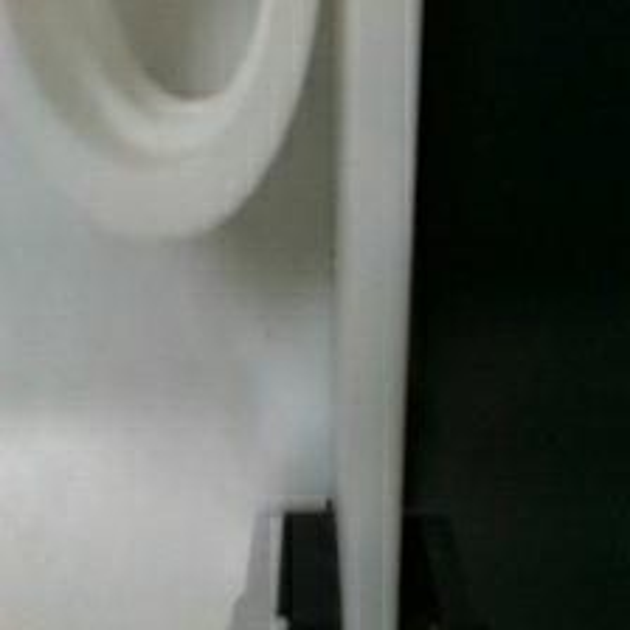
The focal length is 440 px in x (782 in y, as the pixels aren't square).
(1) What's the camera's distance to pixel (496, 572)?
Solution: About 4.2 inches
(2) Quick one: depth of pixel (507, 575)?
Solution: About 4.2 inches
(3) Straight-line distance, pixel (507, 575) to pixel (496, 572)?
Solution: About 0.1 inches
